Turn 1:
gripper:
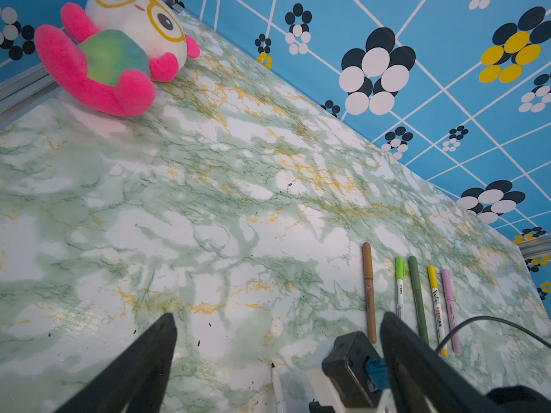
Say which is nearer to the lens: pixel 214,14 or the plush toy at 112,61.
the plush toy at 112,61
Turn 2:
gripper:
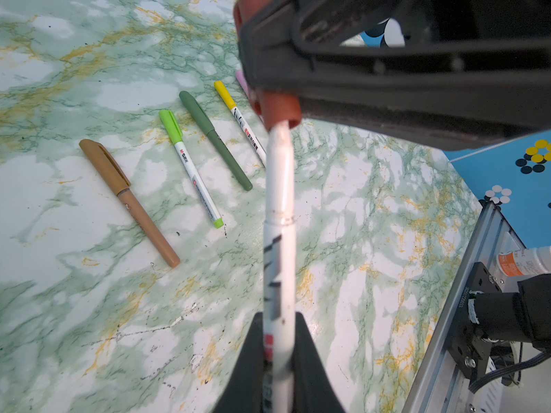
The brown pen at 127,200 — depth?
21.4cm
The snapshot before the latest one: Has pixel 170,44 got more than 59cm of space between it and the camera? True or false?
false
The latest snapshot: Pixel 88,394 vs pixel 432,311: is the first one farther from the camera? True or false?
false
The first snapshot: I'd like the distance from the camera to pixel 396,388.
8.2cm
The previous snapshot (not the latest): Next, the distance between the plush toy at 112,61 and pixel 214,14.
33.3cm
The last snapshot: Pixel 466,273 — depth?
42.3cm
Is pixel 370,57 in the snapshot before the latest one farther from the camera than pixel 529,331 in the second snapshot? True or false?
true
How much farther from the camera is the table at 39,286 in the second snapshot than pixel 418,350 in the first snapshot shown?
11.2cm
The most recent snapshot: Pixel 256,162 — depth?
30.1cm
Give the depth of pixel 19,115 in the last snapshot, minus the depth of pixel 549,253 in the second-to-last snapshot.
-48.9cm
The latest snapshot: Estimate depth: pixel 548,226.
51.5cm
